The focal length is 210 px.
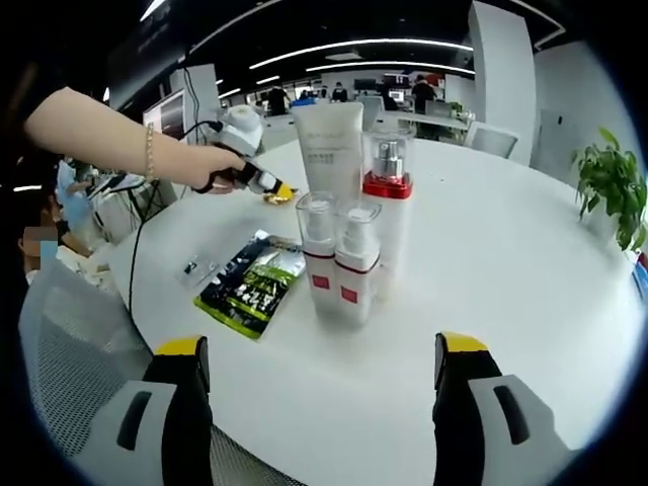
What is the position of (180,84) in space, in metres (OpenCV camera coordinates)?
(-2.666, -3.030, 2.549)

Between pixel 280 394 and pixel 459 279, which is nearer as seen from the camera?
pixel 280 394

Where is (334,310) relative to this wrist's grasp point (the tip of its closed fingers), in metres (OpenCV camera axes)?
(0.002, 0.008, 0.070)

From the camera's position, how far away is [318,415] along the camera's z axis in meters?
0.134

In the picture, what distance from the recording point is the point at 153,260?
12.87 inches

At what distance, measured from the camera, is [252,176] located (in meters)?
0.324

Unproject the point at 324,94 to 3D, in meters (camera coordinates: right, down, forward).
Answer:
(0.089, -3.778, 4.489)

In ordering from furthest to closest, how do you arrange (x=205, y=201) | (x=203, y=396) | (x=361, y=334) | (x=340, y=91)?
(x=340, y=91) → (x=205, y=201) → (x=361, y=334) → (x=203, y=396)

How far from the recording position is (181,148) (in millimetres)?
220

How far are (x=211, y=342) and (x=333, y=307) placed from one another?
14.1 cm

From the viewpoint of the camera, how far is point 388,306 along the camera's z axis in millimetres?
214

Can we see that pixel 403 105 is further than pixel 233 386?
Yes

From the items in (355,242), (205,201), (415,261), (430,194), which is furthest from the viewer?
(205,201)

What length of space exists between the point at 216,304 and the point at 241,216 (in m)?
0.222

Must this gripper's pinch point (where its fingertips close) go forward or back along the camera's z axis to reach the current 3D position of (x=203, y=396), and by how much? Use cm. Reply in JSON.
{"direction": "back", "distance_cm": 6.4}

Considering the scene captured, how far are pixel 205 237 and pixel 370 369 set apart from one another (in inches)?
13.98

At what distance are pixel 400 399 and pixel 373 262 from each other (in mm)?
121

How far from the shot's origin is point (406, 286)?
0.233 m

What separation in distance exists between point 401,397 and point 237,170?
361 millimetres

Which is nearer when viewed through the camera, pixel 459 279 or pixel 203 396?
pixel 203 396

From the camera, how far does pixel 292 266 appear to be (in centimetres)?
27.3

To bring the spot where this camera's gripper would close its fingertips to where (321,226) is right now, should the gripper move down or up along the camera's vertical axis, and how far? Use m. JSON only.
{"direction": "up", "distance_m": 0.068}

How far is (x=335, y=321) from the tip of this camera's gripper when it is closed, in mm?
84

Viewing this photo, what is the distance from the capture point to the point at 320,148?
6.57 inches

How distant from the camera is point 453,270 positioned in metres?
0.239

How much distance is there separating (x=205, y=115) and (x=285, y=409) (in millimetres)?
4486

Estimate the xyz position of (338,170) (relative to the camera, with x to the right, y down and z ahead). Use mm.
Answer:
(15, -61, 173)
